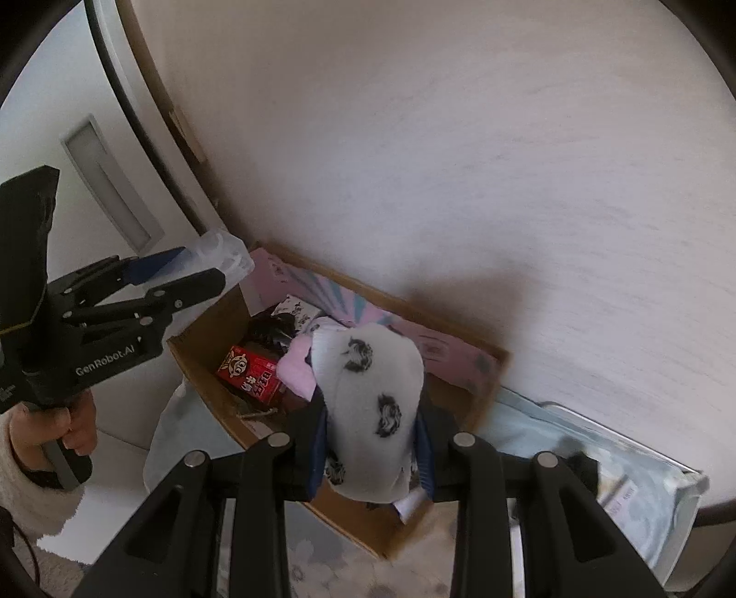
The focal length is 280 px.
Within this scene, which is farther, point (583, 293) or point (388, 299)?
point (388, 299)

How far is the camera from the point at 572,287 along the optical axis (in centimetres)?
12.3

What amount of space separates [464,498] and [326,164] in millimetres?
180

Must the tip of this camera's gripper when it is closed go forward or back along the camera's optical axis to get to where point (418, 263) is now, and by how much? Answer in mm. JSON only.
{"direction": "forward", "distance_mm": 52}

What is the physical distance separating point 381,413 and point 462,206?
107mm

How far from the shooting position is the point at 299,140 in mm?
155

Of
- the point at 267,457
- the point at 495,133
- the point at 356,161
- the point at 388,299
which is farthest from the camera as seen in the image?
the point at 388,299

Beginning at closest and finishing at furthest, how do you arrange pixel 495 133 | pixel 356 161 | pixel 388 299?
pixel 495 133 < pixel 356 161 < pixel 388 299

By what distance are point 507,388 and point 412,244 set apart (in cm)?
15.3

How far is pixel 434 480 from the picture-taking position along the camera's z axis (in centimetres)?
6.6

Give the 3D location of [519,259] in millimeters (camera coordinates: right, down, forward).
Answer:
(81, -27, 134)

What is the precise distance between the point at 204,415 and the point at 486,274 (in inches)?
12.73

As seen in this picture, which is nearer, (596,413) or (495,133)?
(495,133)

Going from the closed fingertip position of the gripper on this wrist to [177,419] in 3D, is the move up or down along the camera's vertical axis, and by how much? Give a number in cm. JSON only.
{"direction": "down", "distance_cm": 9.9}

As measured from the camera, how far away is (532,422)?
21.9 centimetres

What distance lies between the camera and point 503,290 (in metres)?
0.156

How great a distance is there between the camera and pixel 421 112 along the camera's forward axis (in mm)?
106

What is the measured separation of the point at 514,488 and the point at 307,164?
0.656 feet

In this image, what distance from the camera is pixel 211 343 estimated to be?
0.985 feet

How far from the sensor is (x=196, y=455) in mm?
64

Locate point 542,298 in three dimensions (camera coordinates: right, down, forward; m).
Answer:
(0.101, -0.007, 0.141)

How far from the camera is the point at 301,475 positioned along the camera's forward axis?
0.066m

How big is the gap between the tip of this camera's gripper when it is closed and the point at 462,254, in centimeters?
9.1

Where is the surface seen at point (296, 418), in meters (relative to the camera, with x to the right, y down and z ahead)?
(-0.024, 0.037, 0.088)

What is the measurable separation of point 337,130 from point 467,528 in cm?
17.9

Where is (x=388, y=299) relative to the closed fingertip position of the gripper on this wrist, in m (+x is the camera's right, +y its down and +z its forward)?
(0.015, -0.044, 0.083)

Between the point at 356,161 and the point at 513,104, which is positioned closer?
the point at 513,104
